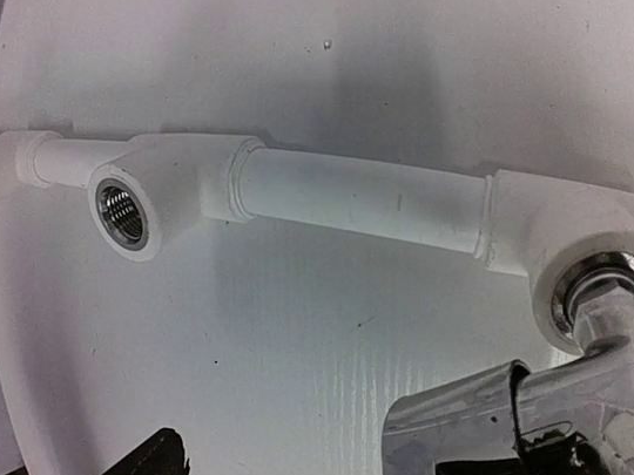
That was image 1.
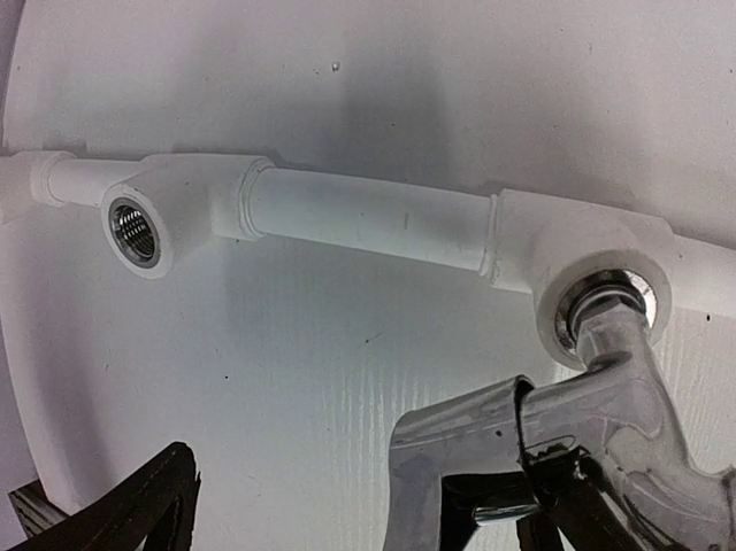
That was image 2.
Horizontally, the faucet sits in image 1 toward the right.
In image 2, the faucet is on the right.
